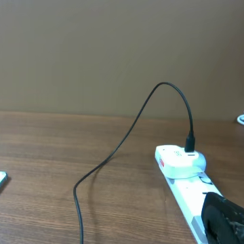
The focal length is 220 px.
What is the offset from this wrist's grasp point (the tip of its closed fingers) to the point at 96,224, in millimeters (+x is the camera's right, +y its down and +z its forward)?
(-26, 108, 209)

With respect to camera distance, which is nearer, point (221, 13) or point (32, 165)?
point (32, 165)

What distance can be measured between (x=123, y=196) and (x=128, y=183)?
32 millimetres

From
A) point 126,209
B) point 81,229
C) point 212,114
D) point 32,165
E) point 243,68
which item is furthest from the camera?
point 212,114

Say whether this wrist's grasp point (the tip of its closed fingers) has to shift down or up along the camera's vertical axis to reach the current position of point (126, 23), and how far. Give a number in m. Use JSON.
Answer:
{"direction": "up", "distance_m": 0.278}

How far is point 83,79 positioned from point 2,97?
0.259 meters

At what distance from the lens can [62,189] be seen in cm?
35.9

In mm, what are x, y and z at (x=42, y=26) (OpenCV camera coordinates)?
(-206, -246, 545)

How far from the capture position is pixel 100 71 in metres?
0.596

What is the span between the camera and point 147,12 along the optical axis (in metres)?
0.535

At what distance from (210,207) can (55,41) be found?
1.867ft

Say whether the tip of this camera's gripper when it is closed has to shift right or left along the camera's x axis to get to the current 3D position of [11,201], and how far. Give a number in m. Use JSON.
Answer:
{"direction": "left", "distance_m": 0.162}

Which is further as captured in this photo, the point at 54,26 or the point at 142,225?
the point at 54,26

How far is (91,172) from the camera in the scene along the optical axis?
1.330ft

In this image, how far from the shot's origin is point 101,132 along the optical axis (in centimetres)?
55.2

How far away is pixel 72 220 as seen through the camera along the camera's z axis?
30.6 cm

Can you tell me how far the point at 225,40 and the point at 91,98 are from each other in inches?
14.67

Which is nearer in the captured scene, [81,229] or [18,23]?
[81,229]

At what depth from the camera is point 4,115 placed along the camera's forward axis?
24.16 inches

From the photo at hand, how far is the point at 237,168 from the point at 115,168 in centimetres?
23.7

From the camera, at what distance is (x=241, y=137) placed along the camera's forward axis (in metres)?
0.574

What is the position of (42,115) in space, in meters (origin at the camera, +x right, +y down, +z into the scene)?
(-0.236, -0.019, 0.628)

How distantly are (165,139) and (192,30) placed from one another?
27.5cm

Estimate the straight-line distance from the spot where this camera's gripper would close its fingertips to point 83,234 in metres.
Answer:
0.228

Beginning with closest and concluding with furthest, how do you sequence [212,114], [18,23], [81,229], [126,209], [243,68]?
[81,229], [126,209], [18,23], [243,68], [212,114]

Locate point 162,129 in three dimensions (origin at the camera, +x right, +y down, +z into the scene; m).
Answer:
(0.104, 0.020, 0.588)

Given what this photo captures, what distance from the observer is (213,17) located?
54.2cm
